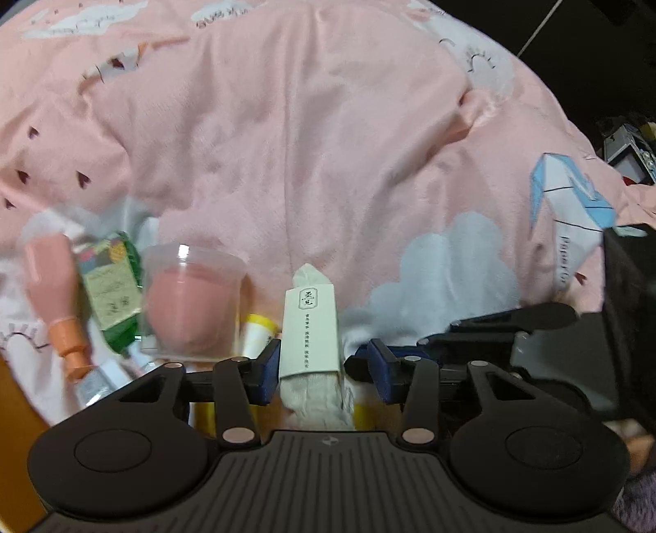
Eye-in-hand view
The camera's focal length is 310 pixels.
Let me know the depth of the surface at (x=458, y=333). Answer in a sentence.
I'd estimate 17.4 cm.
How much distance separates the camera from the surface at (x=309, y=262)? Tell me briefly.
Estimated at 18.6 cm.
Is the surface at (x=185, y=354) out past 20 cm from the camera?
no
